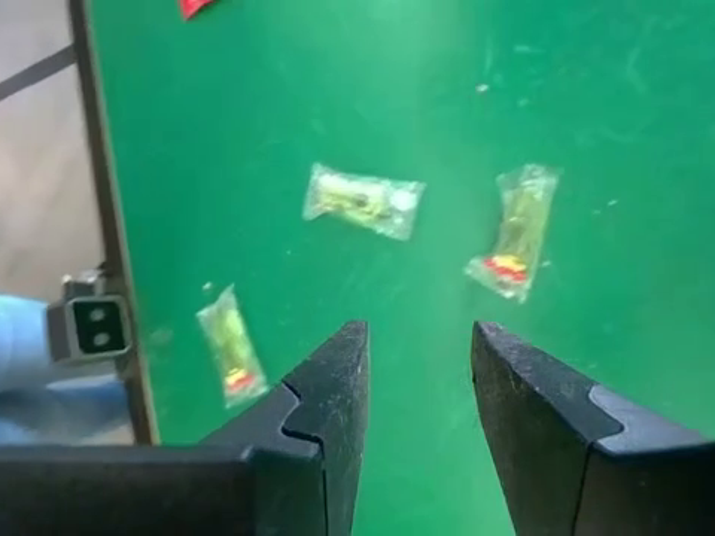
What's nearer the camera in this picture, pixel (x=355, y=219) or pixel (x=337, y=350)?
Of pixel (x=337, y=350) and pixel (x=355, y=219), the one nearer the lens is pixel (x=337, y=350).

Could you estimate how far pixel (x=262, y=371) is from the camera? Answer in centimeters. No need to be exact.
Pixel (x=262, y=371) appears at a camera distance of 34 centimetres.

Give the 3D distance separating pixel (x=12, y=40) and pixel (x=355, y=219). Answer in centimeters. No need to be exact.
Between pixel (x=12, y=40) and pixel (x=355, y=219), the distance is 219 centimetres.

Please tell me the depth of pixel (x=32, y=124) as seen from the camera. Answer in centimeters. No need to be exact.
The estimated depth of pixel (x=32, y=124) from the camera is 180 centimetres.

For my depth test, please say which of pixel (x=386, y=436) and pixel (x=12, y=40) is the farther object.
Of pixel (x=386, y=436) and pixel (x=12, y=40), the one with the larger depth is pixel (x=12, y=40).

dist pixel (x=32, y=124) to pixel (x=337, y=350)? Answer in centimeters. No need to be exact.
The straight-line distance between pixel (x=32, y=124) and pixel (x=337, y=350) is 214 centimetres.

How far off is pixel (x=507, y=30) from whoever took this picture? Answer in centimeters. No need to be exact.
Judging by eye, pixel (x=507, y=30) is 29 centimetres from the camera.

